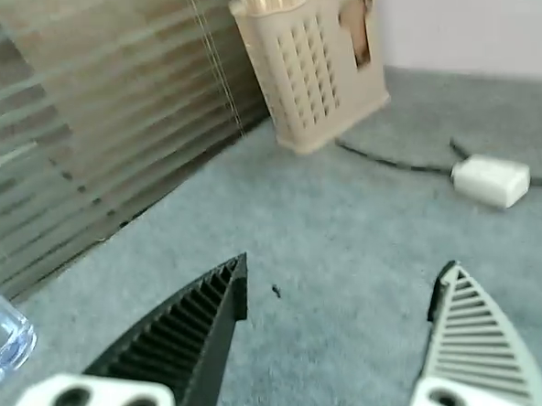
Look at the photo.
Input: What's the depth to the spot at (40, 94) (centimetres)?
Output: 49.3 cm
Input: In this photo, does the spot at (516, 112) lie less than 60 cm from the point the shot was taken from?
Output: Yep
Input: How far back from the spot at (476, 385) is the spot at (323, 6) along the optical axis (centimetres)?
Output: 37.6 cm
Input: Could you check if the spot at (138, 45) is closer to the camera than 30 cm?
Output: Nope
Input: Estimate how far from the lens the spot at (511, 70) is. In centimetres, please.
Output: 54.5 cm
